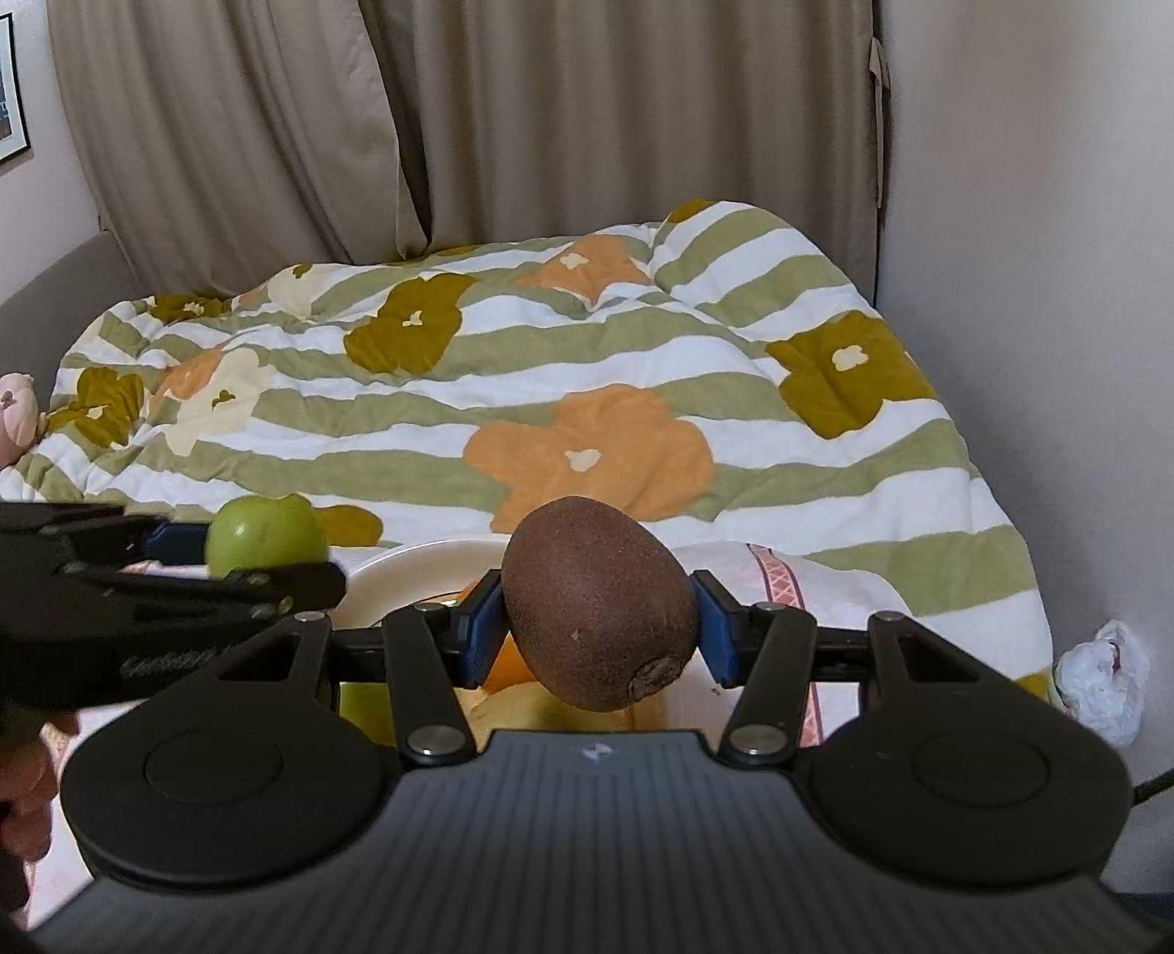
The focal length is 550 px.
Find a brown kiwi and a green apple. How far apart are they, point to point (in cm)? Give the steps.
Brown kiwi: at (601, 607), depth ~ 11.2 cm
Green apple: at (254, 531), depth ~ 17.0 cm
Difference across the image ~ 12.5 cm
Depth difference = 17.0 - 11.2 = 5.8 cm
Distance = sqrt(difference across the image**2 + depth difference**2) = sqrt(12.5**2 + 5.8**2) = 13.8 cm
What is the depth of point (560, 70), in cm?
94.5
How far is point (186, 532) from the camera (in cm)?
17.2
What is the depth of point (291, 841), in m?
0.04
